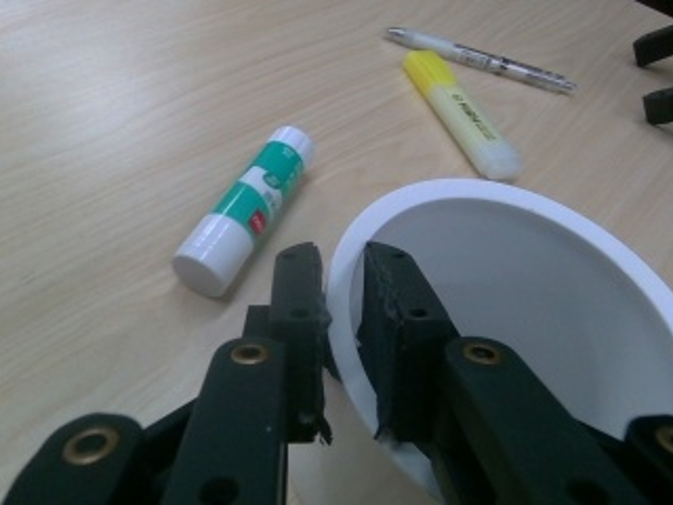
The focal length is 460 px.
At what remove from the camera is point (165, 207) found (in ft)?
0.725

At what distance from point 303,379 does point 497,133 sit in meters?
0.249

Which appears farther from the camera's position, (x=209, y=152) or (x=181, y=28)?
(x=181, y=28)

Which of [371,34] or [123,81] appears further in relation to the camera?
[371,34]

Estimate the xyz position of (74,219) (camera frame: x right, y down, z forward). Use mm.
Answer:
(-124, -15, 206)

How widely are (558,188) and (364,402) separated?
25.1cm

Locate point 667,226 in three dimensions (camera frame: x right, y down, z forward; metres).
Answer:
(0.197, -0.016, 0.290)

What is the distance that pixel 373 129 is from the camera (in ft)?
0.952

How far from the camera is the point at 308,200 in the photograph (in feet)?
0.797

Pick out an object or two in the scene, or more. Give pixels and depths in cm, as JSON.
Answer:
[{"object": "glue stick", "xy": [242, 209], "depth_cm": 19.8}]

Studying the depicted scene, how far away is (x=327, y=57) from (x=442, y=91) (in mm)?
87

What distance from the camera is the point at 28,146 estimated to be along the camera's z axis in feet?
0.744

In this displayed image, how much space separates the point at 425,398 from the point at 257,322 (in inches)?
1.34

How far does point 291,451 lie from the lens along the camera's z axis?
16.8cm

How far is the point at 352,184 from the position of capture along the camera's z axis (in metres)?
0.257

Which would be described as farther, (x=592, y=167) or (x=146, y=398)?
(x=592, y=167)

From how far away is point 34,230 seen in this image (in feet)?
0.650

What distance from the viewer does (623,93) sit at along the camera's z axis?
1.247 ft
